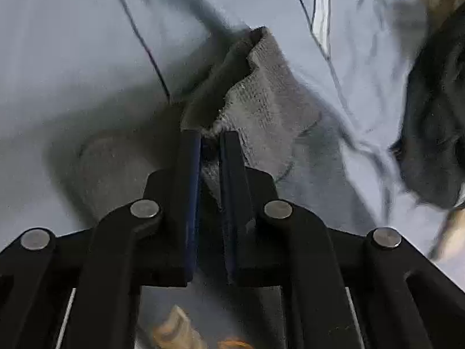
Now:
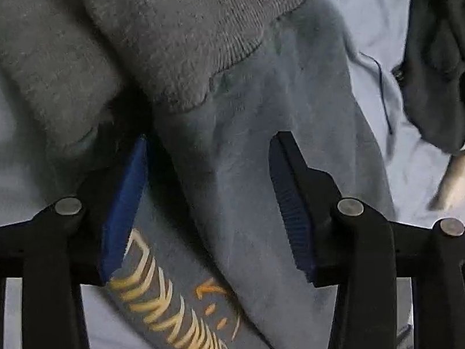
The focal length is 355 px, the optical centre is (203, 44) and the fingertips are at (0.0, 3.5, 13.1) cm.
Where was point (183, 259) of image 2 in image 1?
[211, 322]
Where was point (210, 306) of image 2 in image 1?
out of view
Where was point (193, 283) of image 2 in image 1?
[221, 340]
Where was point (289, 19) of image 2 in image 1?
[302, 137]
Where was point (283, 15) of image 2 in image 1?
[298, 135]
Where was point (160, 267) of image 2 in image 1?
[194, 330]
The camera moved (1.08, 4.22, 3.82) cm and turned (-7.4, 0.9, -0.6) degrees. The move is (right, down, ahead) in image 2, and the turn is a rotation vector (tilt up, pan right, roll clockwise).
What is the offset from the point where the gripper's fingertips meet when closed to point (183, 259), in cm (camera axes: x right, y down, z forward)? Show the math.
Same point in image 1: (211, 322)
Lens distortion: too large to triangulate
Estimated depth ≈ 15.2 cm
Right of the camera ≈ -1.0 cm
Down from the camera ≈ 10.6 cm
From the fingertips = (right, down, depth) − fingertips = (-1.0, 10.6, 15.2) − (0.0, 3.5, 13.1) = (-1.0, 7.1, 2.1) cm
Would closing now pinch that exact spot? no
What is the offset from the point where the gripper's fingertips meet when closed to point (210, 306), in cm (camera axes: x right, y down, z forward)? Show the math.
Same point in image 1: out of view, so can't triangulate
Estimated depth ≈ 15.9 cm
Right of the camera ≈ 0.4 cm
Down from the camera ≈ 14.7 cm
From the fingertips = (right, down, depth) − fingertips = (0.4, 14.7, 15.9) − (0.0, 3.5, 13.1) = (0.4, 11.2, 2.8) cm
Would closing now pinch that exact spot? no
